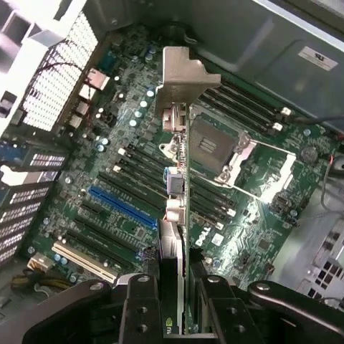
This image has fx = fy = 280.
How far does the spot at (66,123) lie from the point of view of this shot in centimetres? Tell me briefly. Somewhere near 32.5 centimetres.
Along the viewing direction, how far away is the spot at (87,241) in centimetres? Tell me briefly. The spot at (87,241) sits about 33.7 centimetres away.
Please report the distance between the lens and the bracket at (179,79). Use centimetres. Tell me briefly. Somewhere near 11.3 centimetres.
distance from camera to the socket at (212,147) in centimetres? Tell me briefly. 34.9 centimetres or so.
Need depth of the spot at (279,265) from the camera. Use centimetres. Tell me briefly. It's 35.8 centimetres away.
Which is closest to the camera between the spot at (60,87) and the spot at (170,244)? Tell me briefly. Going with the spot at (170,244).
